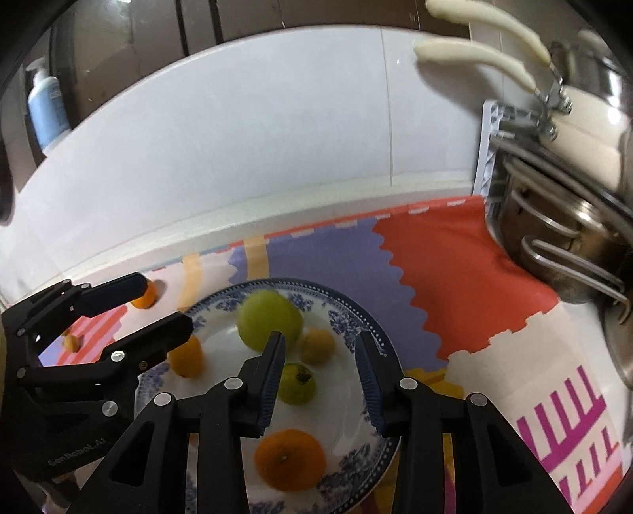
Input: Does the small brownish fruit @ (319, 346) measure less than 6 centimetres from side to side?
1) No
2) Yes
Output: 2) Yes
Input: Of the small brownish fruit @ (319, 346) and the small yellow-green fruit @ (297, 384), which is a longer way from the camera?
1) the small brownish fruit
2) the small yellow-green fruit
Output: 1) the small brownish fruit
Input: Give the depth of the blue-and-white plate relative to the camera.
1) 19.0 centimetres
2) 36.6 centimetres
3) 9.8 centimetres
4) 70.5 centimetres
Output: 1) 19.0 centimetres
Input: Which of the green apple and the patterned mat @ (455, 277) is at the front, depth-wise?
1) the patterned mat
2) the green apple
Output: 2) the green apple
